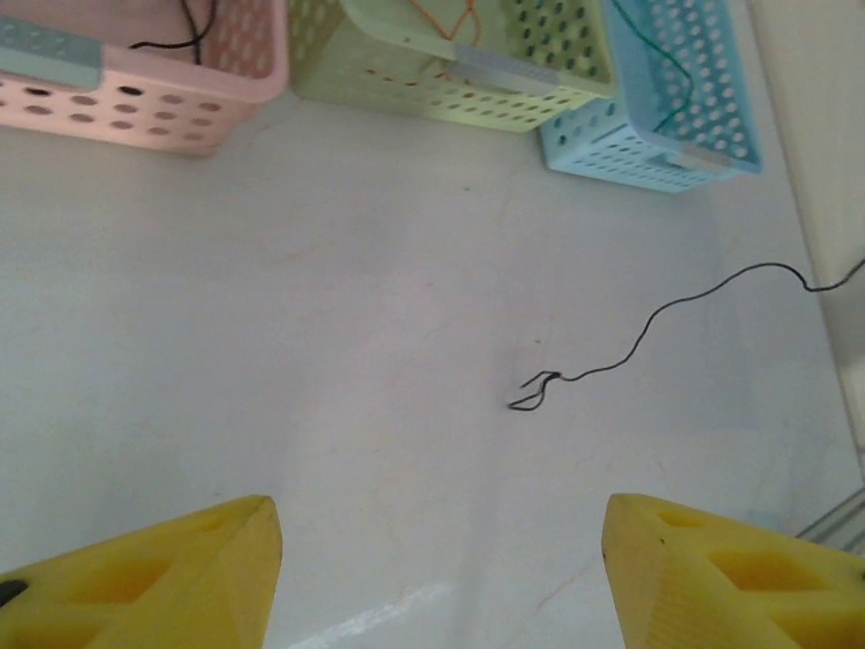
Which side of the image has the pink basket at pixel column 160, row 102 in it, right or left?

Left.

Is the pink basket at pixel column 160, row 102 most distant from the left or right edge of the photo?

Right.

